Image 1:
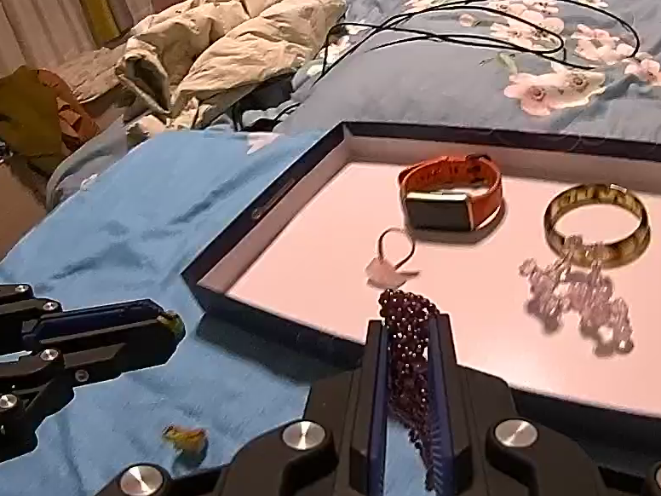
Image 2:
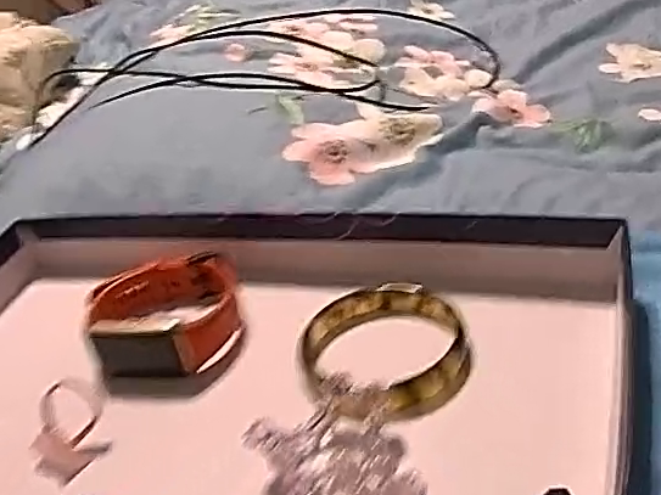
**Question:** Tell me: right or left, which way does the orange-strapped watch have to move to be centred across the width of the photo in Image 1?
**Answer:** left

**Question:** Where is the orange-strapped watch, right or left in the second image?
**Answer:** left

